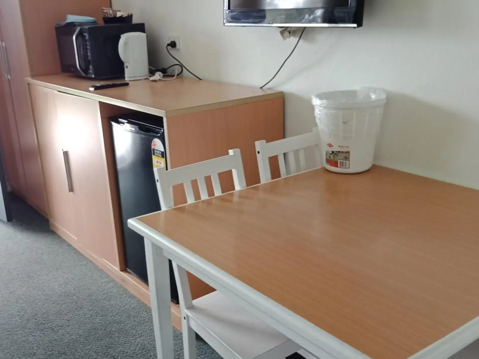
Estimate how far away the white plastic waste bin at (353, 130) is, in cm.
176.5
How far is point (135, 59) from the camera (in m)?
2.777
